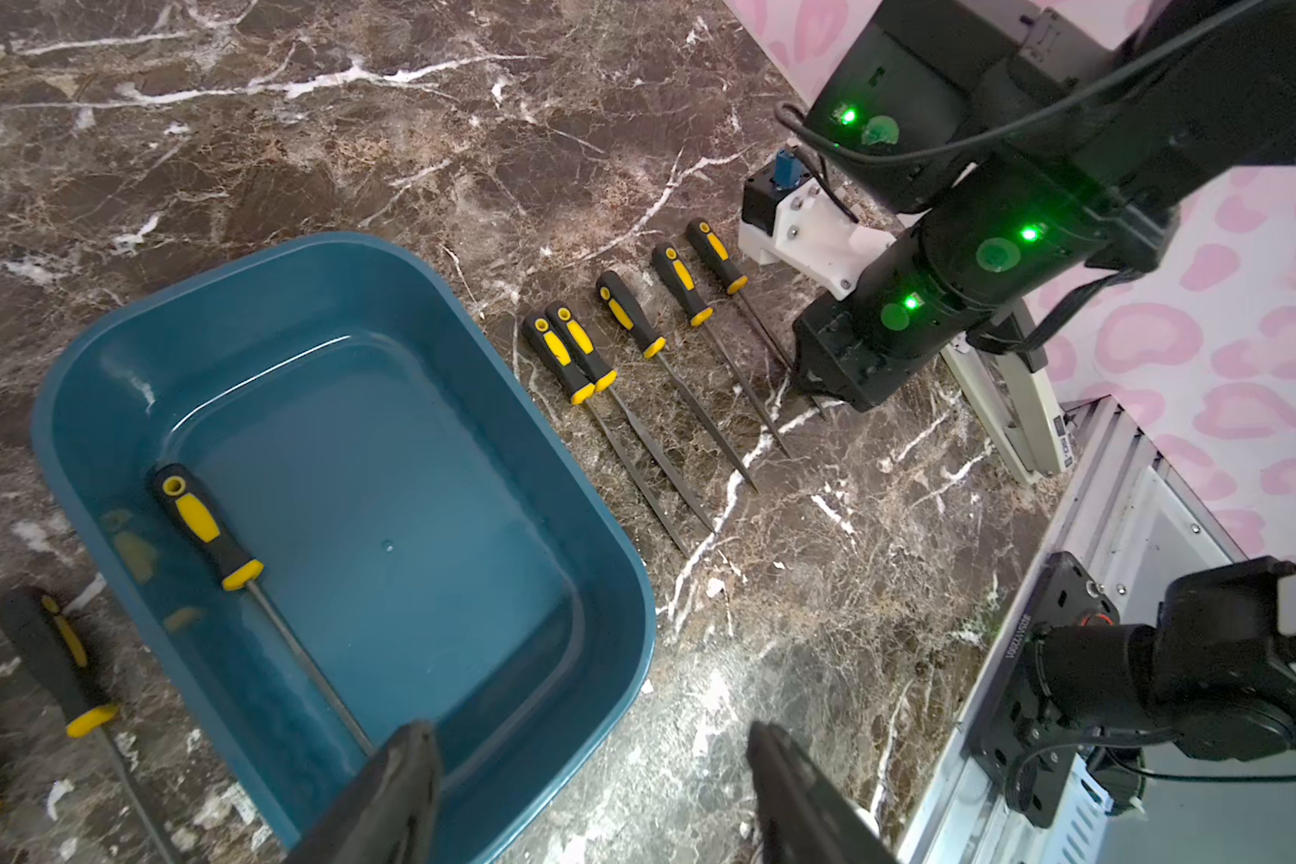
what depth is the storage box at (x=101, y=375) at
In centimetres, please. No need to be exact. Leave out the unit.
21
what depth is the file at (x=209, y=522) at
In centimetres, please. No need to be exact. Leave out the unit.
23
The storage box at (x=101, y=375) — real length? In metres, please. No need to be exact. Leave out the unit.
0.25
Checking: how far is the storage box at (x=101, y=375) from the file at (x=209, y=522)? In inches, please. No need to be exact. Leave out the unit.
3
